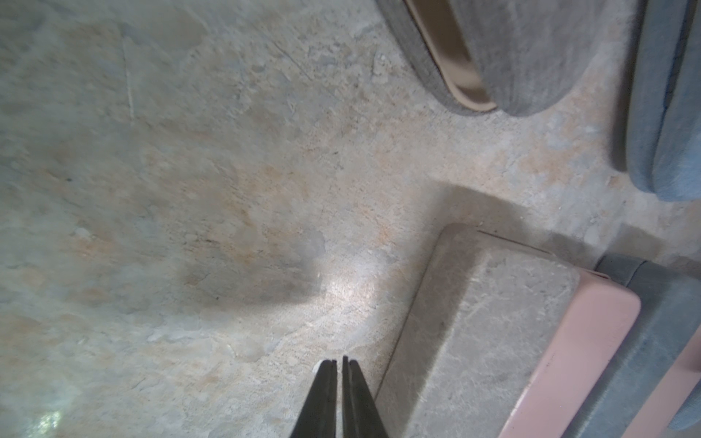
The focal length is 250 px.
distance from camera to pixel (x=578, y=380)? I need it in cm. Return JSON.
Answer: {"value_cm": 14.0}
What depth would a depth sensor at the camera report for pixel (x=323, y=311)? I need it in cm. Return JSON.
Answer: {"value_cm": 12.0}
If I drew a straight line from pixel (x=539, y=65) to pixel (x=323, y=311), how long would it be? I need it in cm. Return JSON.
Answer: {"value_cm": 11.4}
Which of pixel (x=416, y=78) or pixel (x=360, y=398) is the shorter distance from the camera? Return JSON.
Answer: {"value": "pixel (x=360, y=398)"}
